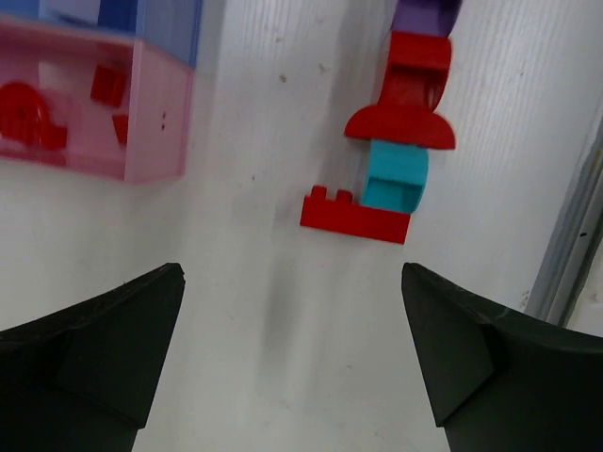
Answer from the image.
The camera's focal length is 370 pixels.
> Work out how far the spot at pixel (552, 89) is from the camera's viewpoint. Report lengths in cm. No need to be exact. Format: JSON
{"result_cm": 24}
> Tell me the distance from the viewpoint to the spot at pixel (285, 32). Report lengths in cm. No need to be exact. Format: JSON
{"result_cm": 24}
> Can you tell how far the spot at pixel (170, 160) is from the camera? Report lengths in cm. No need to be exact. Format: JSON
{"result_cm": 24}
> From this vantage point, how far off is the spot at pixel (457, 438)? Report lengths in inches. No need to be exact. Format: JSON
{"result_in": 4}
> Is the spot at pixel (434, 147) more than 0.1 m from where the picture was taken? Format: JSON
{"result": true}
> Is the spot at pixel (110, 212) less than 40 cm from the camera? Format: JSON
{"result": true}
